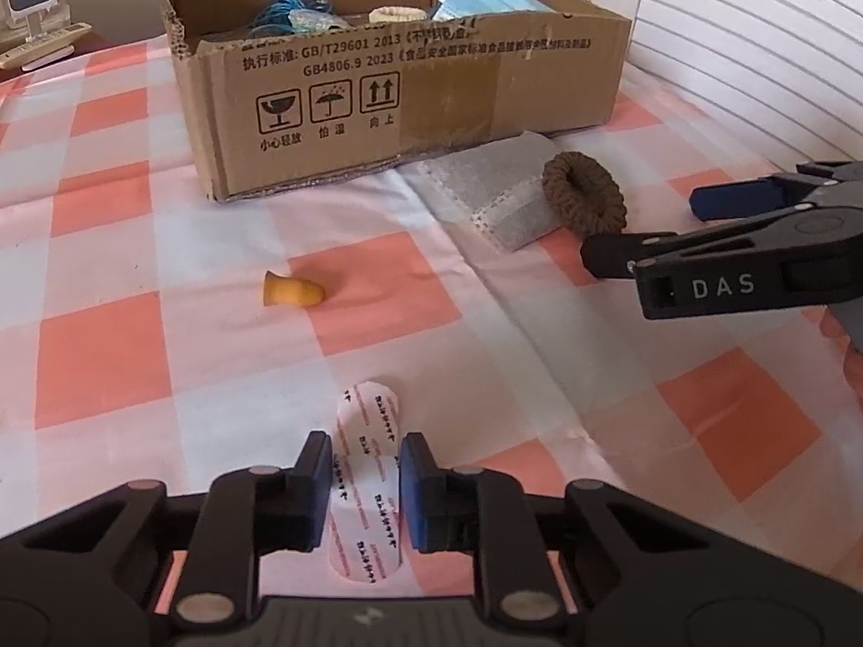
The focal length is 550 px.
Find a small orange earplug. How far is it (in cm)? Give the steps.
Location: (281, 290)
Edge pixels: (263, 288), (324, 291)
Apparent size = √((324 − 263)² + (291 − 288)²) = 61 px
Physical size ≈ 2.3 cm
Depth = focal length × physical size ÷ apparent size = 550 × 2.3 ÷ 61 = 20.7 cm
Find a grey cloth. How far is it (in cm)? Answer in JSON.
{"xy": [495, 183], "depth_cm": 25.8}
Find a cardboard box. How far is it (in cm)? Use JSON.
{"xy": [301, 109], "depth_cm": 23.7}
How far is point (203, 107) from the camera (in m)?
0.217
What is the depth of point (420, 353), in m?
0.199
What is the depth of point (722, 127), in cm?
34.1
